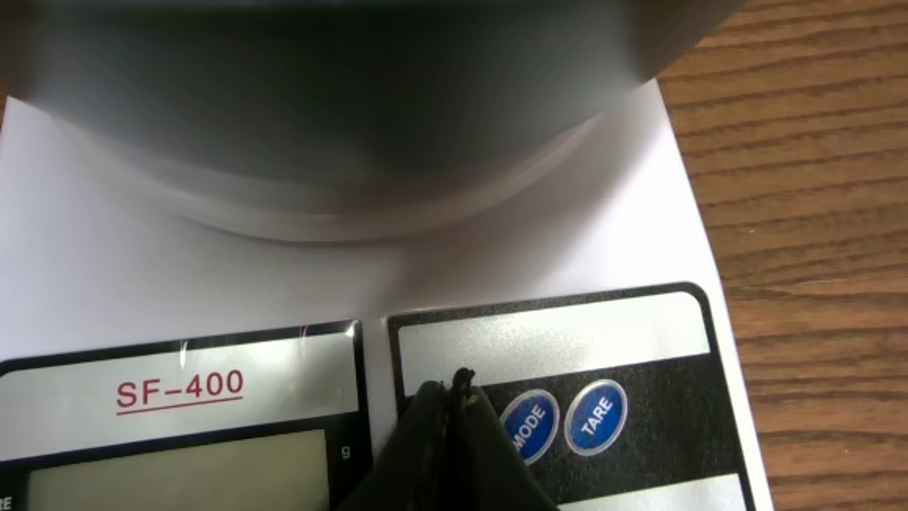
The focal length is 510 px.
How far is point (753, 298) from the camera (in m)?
0.13
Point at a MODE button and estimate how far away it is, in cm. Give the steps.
Position in the image: (526, 427)
Edges: (519, 395), (548, 447)
Span in the image = sqrt((548 - 519)^2 + (447 - 395)^2) = 60 px
Actual span: about 1.1 cm
Distance = focal length * actual span / span in the image = 510 * 1.1 / 60 = 9.3 cm
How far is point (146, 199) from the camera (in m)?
0.10
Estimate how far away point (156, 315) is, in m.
0.10
